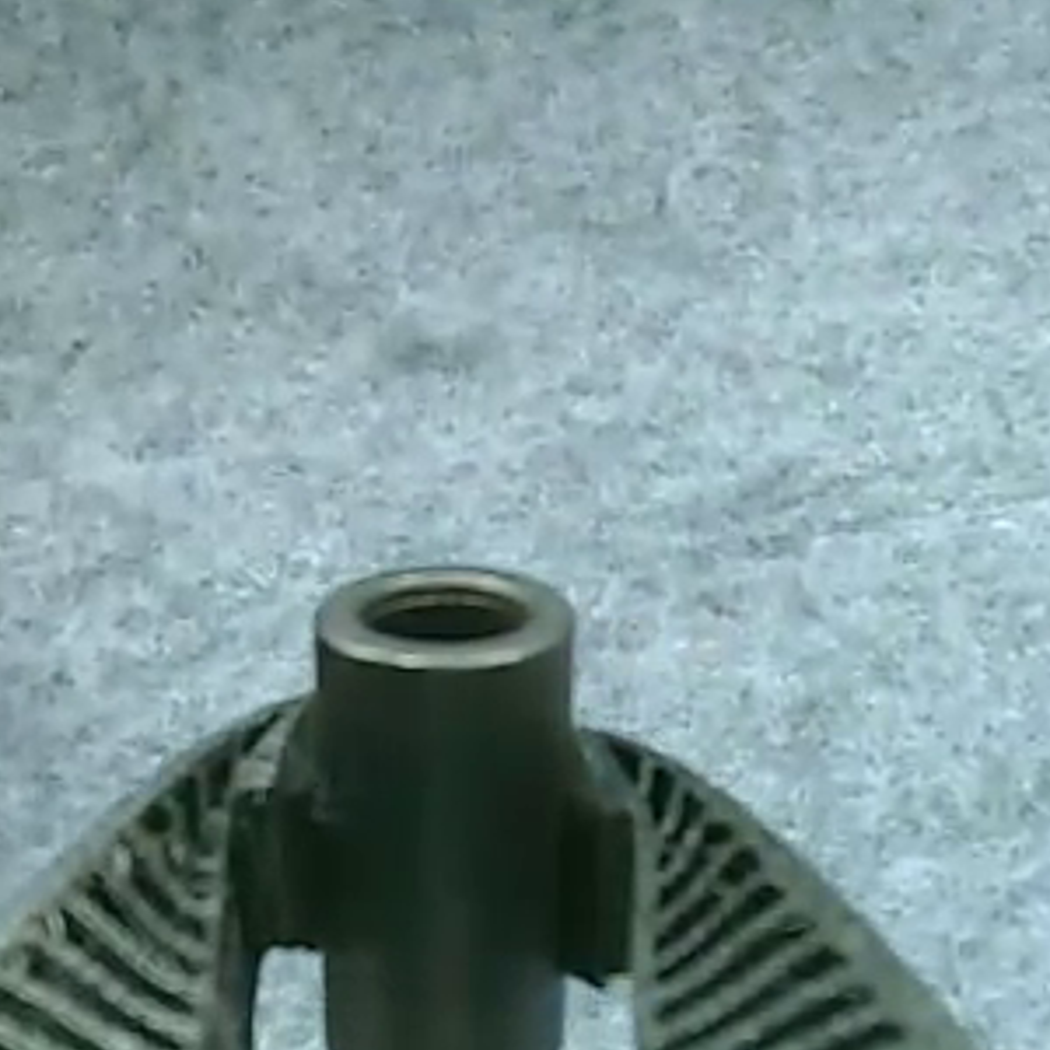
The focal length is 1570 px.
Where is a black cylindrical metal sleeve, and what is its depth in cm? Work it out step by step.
Position in the image: (439, 722)
Opposite edges: (325, 847), (566, 829)
Size in the image = sqrt((566 - 325)^2 + (847 - 829)^2) = 242 px
Real size: about 1.7 cm
Distance from the camera = focal length * real size / size in the image = 1570 * 1.7 / 242 = 11.0 cm
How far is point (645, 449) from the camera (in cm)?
21.9
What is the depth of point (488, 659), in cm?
10.8
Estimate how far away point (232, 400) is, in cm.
22.7
